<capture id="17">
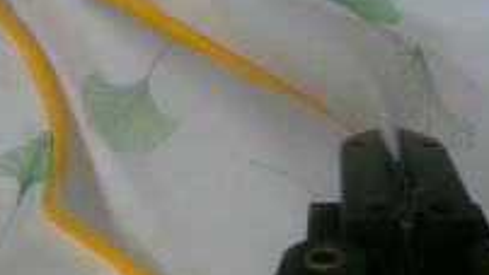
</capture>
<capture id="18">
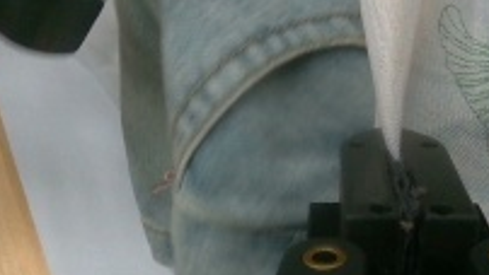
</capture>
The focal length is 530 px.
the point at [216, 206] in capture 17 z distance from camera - 21 cm
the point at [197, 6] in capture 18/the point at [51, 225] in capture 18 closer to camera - the point at [197, 6] in capture 18
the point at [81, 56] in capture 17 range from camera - 26 cm
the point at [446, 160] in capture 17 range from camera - 9 cm
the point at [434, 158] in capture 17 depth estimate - 9 cm
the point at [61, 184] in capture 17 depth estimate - 22 cm
